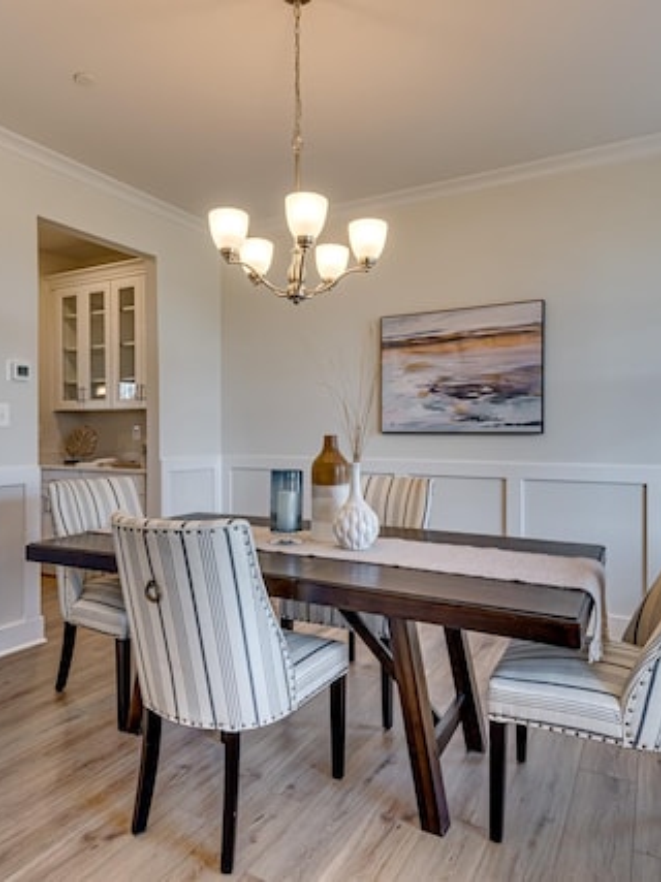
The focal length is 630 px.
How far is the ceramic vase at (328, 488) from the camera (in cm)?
230.7
